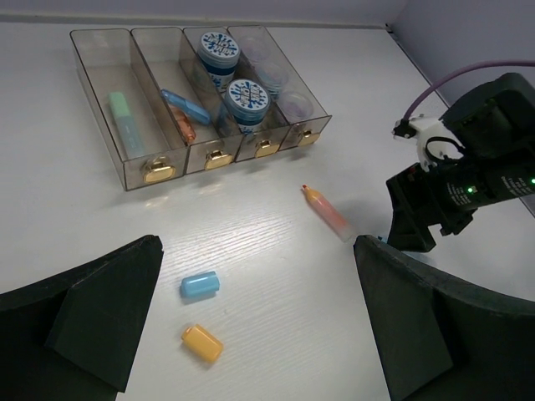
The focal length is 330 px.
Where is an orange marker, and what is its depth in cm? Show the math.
Pixel: (316, 200)
Opposite edges: (303, 185), (351, 238)
Size in pixels = √((351 − 303)² + (238 − 185)²) = 72 px
True size ≈ 10.6 cm
Depth = focal length × true size / size in pixels = 330 × 10.6 / 72 = 48.6 cm
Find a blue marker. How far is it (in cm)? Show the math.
Pixel: (196, 112)
Opposite edges: (161, 92), (210, 120)
Size in pixels = √((210 − 161)² + (120 − 92)²) = 56 px
True size ≈ 8.0 cm
Depth = focal length × true size / size in pixels = 330 × 8.0 / 56 = 47.1 cm
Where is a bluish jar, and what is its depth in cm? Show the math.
Pixel: (218, 50)
Opposite edges: (205, 67), (239, 48)
Size in pixels = √((239 − 205)² + (67 − 48)²) = 39 px
True size ≈ 6.0 cm
Depth = focal length × true size / size in pixels = 330 × 6.0 / 39 = 50.8 cm
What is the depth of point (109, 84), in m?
0.479
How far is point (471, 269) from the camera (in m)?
0.539
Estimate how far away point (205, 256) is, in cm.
40.3
